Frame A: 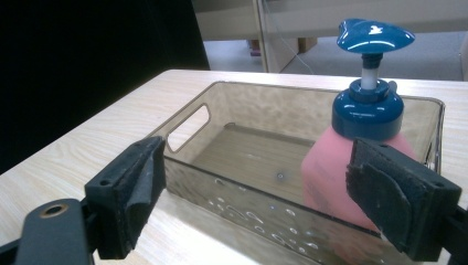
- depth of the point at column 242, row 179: 29.6 cm
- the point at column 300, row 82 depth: 46.4 cm
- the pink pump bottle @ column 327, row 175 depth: 15.8 cm
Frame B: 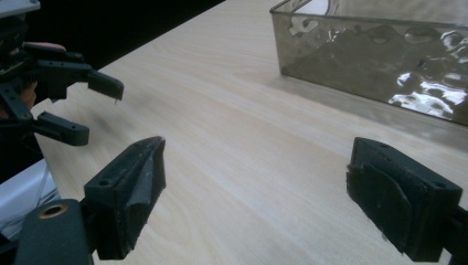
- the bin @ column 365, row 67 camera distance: 20.9 cm
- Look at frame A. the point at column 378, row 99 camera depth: 13.1 cm
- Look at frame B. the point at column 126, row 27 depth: 89.1 cm
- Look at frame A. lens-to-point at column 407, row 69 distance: 184.3 cm
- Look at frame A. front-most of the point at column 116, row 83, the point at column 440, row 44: the point at column 116, row 83
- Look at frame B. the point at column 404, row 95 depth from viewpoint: 20.0 cm
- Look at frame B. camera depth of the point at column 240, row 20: 47.9 cm
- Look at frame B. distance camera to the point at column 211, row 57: 38.6 cm
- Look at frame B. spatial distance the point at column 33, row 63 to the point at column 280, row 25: 25.9 cm
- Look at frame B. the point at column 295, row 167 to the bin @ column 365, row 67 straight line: 10.8 cm
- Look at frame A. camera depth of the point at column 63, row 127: 97.1 cm
